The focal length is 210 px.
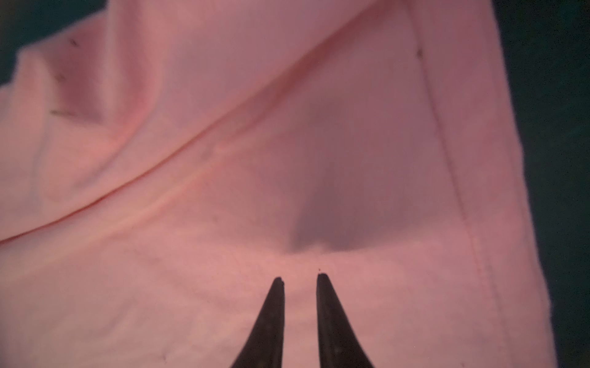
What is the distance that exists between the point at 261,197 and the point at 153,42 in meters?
0.078

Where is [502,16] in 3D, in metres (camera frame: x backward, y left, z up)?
(-0.078, -0.079, 0.057)

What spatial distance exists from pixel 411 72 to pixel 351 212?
6.3cm

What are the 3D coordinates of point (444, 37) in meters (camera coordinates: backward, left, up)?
(-0.081, -0.059, 0.051)

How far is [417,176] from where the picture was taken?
3.74 inches

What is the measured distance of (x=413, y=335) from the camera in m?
0.117

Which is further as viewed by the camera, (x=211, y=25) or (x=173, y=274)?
(x=173, y=274)

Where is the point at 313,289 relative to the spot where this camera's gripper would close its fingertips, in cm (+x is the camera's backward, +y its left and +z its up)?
(-2.1, -1.2, -0.9)

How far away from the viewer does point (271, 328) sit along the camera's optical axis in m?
0.066

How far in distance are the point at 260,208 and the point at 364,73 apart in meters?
0.075

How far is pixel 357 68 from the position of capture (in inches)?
3.38

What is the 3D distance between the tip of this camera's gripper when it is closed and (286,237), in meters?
0.025

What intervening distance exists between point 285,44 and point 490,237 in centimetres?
12.6

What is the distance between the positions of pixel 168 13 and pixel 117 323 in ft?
0.566

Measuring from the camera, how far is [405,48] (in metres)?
0.083

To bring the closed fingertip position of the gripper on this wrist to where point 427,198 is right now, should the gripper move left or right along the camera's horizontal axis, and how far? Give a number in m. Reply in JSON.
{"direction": "right", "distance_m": 0.063}

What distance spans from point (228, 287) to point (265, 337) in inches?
2.60

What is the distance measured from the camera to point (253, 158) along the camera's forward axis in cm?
9.9

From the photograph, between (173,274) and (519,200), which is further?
(173,274)

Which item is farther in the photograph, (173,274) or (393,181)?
(173,274)

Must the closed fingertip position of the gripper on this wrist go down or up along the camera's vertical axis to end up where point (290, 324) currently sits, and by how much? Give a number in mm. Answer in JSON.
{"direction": "down", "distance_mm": 32}

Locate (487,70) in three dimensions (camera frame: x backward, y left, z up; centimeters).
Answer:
(-8.3, -7.7, 3.9)

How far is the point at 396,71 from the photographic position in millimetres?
85

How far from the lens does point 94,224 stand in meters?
0.116

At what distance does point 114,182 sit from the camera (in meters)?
0.106
